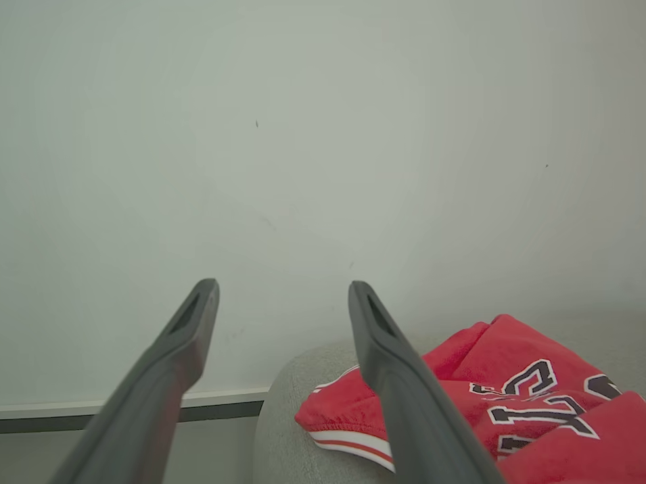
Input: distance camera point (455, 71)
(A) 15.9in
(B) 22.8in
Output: B
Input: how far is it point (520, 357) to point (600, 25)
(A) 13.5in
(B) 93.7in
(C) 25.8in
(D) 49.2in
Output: C
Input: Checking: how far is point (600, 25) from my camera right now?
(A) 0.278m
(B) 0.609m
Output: B
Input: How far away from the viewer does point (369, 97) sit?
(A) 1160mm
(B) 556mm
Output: B
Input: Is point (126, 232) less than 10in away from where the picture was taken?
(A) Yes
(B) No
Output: B
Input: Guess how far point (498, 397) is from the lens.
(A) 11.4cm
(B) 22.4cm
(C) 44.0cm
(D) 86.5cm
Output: B
